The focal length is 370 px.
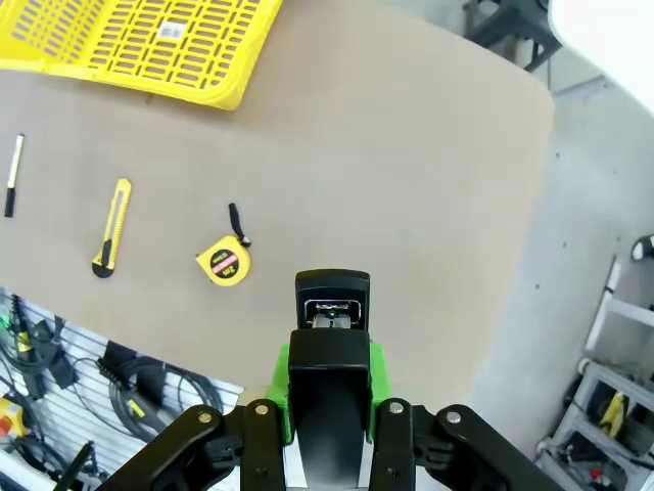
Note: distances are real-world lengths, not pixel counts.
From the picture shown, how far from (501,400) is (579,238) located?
0.87m

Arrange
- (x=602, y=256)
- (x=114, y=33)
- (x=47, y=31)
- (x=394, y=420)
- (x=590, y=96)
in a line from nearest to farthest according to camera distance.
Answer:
1. (x=394, y=420)
2. (x=47, y=31)
3. (x=114, y=33)
4. (x=590, y=96)
5. (x=602, y=256)

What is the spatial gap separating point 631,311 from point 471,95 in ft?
5.31

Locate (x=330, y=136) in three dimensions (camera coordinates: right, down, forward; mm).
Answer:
(5, -157, 475)

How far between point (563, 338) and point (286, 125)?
5.743 ft

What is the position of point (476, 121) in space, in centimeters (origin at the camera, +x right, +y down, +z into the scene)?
(21.8, -19.5, 48.7)

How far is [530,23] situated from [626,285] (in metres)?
1.49

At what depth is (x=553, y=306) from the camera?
1.53 metres

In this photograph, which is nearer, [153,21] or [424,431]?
[424,431]

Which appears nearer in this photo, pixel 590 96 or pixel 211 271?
pixel 211 271

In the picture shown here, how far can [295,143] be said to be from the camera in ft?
1.55

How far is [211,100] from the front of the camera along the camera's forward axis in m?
0.28

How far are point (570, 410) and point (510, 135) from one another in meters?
1.72

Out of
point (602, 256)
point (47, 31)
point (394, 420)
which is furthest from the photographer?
point (602, 256)

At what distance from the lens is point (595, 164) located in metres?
1.46

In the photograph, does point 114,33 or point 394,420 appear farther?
point 114,33

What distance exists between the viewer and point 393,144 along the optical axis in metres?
0.48

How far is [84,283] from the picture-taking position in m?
0.47

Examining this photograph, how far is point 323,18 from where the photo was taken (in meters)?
0.45

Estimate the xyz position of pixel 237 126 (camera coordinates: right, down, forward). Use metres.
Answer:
(-0.119, -0.171, 0.463)

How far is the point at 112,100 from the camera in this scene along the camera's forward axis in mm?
442

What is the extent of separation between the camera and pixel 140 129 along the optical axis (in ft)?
1.48

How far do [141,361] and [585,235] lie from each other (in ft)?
6.08
